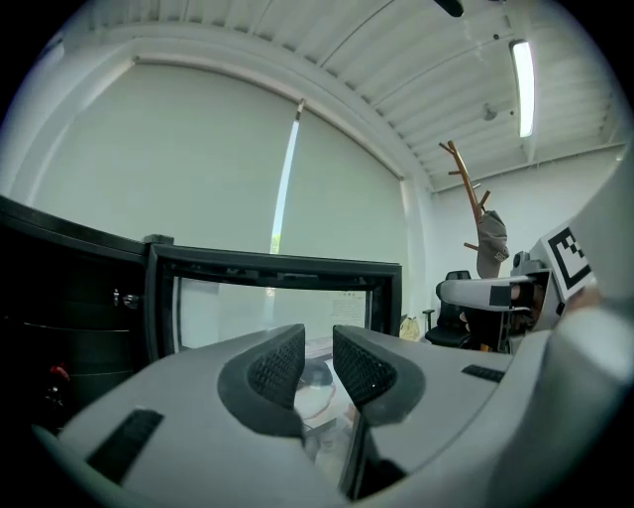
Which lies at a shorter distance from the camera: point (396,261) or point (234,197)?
Point (234,197)
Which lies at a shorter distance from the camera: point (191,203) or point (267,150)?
Point (191,203)
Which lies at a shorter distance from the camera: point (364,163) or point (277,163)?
Point (277,163)
